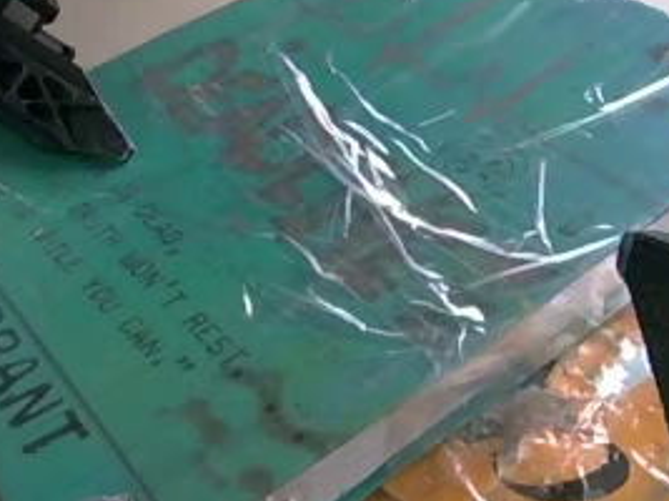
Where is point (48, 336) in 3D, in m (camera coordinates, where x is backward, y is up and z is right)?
(-0.237, -0.021, -0.070)

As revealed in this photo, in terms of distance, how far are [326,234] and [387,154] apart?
1.33 inches

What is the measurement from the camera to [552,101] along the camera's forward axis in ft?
0.94

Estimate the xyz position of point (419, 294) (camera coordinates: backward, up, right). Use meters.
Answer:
(-0.241, -0.010, 0.019)

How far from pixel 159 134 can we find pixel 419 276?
0.10m

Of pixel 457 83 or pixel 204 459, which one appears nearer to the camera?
pixel 204 459

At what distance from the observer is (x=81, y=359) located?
0.23 meters

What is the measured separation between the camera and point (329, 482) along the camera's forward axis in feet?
0.73

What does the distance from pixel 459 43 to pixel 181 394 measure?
0.15 metres

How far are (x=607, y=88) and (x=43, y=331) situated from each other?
16.9 centimetres

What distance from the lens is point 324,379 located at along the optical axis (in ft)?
0.74

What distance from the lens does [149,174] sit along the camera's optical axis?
0.28 meters

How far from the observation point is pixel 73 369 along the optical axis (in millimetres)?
230

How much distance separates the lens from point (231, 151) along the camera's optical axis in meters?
0.28

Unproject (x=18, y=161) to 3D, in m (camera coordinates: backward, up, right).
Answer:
(-0.292, 0.027, -0.096)

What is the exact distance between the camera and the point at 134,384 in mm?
226

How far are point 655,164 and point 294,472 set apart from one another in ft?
0.41

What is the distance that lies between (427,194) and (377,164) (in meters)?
0.02

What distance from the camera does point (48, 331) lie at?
23.9 centimetres
